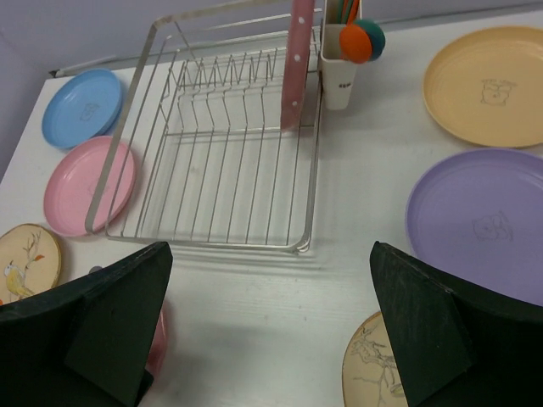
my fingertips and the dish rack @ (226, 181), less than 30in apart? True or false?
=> true
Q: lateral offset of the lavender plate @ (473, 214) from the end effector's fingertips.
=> Roughly 25.1cm right for the lavender plate @ (473, 214).
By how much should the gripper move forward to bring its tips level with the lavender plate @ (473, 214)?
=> The lavender plate @ (473, 214) is 17.6cm ahead.
